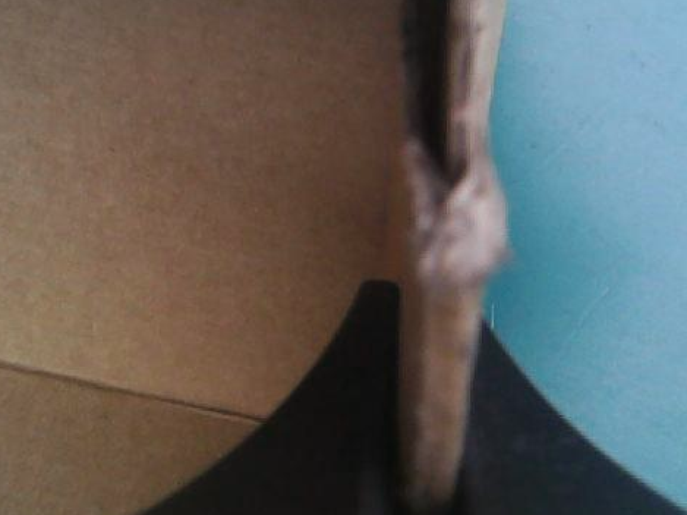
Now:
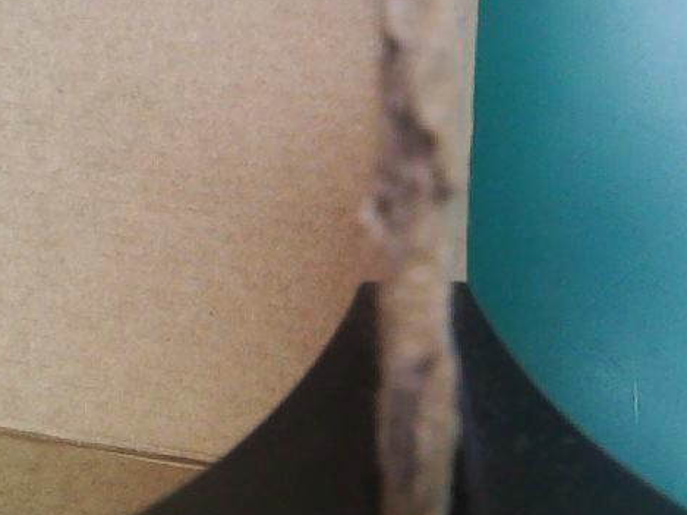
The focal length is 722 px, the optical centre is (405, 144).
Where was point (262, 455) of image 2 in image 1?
on the gripper
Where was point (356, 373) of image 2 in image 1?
on the gripper
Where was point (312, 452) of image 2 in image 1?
on the gripper
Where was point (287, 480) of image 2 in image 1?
on the gripper
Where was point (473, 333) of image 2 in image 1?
on the gripper
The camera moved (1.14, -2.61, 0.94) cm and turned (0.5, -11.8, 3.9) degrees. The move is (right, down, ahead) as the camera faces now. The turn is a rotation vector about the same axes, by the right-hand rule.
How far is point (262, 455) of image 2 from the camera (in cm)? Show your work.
In image 1: it moves with the camera, so can't triangulate
Estimated depth ≈ 7.1 cm
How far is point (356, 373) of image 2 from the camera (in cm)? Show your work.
In image 1: it moves with the camera, so can't triangulate
Estimated depth ≈ 8.8 cm
